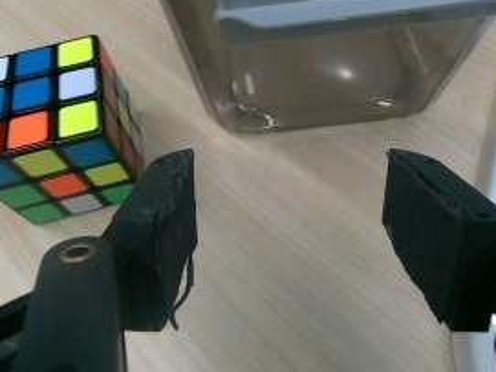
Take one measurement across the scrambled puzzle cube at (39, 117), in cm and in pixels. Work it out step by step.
Physical span ≈ 7.6 cm
Opposite edges: (23, 51), (63, 217)
Span in the image = √((63 − 23)² + (217 − 51)²) = 171 px
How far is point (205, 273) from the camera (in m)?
0.173
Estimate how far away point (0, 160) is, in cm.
14.6
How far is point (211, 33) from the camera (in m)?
0.143
